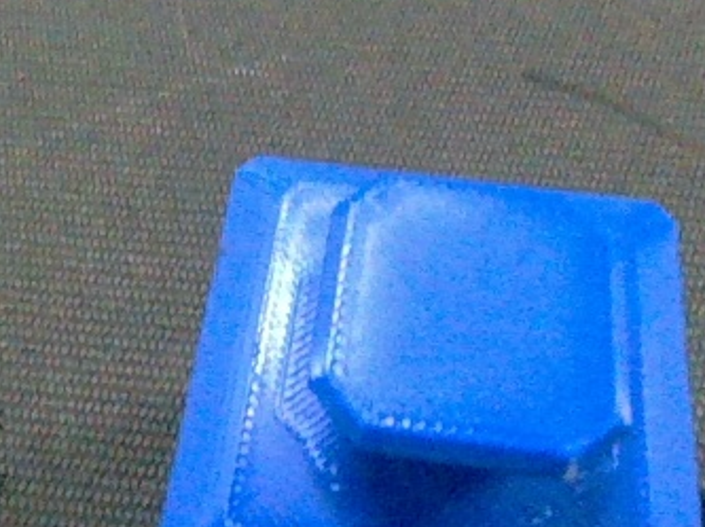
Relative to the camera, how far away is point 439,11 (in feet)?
0.639

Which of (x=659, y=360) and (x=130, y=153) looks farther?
(x=130, y=153)

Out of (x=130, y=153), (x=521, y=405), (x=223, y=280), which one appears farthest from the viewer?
(x=130, y=153)

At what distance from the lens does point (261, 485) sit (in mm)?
71

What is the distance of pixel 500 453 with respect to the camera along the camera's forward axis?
0.062 m

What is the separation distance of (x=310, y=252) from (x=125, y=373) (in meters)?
0.083

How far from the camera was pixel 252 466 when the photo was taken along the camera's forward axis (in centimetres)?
7.2

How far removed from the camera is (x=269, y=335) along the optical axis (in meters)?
0.074

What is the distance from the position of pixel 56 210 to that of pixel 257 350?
10.3 centimetres

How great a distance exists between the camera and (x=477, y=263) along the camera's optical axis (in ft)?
0.231

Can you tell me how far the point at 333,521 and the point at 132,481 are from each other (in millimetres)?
77

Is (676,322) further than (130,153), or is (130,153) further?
(130,153)

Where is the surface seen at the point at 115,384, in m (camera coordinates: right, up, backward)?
(-0.041, -0.021, -0.146)

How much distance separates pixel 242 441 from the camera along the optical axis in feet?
0.239

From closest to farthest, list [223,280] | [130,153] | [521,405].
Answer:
1. [521,405]
2. [223,280]
3. [130,153]

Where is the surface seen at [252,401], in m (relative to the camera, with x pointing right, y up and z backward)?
(-0.009, -0.012, -0.073)

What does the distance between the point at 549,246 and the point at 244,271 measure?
0.028m

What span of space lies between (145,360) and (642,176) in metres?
0.102

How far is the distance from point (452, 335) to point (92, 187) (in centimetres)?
12.0

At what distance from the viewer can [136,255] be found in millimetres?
159

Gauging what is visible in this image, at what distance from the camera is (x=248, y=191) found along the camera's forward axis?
89mm

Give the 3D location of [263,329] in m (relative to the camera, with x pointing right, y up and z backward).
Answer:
(-0.008, -0.006, -0.074)

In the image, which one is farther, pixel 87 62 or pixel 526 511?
pixel 87 62
